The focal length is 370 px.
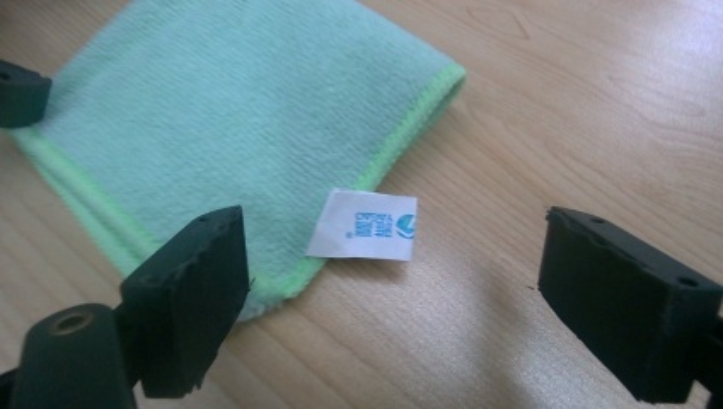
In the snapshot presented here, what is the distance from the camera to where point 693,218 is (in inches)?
4.97

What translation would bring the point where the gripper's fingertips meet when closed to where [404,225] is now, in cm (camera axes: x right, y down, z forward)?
(0.4, 0.0, -0.2)

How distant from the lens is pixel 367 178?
0.12m

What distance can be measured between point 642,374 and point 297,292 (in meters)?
0.09

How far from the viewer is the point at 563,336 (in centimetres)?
11.1

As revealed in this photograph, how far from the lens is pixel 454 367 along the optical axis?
4.24 inches

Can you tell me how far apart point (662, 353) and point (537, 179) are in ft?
0.27

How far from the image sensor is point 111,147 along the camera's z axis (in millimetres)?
123

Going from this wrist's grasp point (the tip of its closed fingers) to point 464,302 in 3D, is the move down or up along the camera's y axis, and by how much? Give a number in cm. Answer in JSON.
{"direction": "down", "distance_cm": 2.4}

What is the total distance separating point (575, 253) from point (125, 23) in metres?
0.18

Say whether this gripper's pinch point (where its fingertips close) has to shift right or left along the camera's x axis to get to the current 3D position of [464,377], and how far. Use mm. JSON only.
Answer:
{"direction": "right", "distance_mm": 21}

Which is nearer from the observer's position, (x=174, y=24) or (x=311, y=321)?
(x=311, y=321)

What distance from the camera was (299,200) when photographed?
0.12 m

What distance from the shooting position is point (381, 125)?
4.84 inches

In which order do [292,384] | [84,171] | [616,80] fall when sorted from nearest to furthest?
[292,384], [84,171], [616,80]

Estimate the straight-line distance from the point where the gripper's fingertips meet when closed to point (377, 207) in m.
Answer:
0.007

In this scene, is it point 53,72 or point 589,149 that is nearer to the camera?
point 589,149

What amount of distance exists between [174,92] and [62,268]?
7.1 centimetres

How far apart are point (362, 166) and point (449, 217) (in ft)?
0.12

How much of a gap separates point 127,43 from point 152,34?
0.44 inches

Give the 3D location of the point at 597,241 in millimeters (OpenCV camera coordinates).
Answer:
(47, 7, 73)

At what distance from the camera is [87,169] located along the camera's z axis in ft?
0.43

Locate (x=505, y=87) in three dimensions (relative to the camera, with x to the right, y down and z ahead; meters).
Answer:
(0.060, -0.048, 0.153)

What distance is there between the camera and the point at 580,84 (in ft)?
0.50

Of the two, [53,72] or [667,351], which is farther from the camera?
[53,72]

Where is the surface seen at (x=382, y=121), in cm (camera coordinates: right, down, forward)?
(0.7, -2.7, 12.3)

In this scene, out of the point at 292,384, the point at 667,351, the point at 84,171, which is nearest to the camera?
the point at 667,351
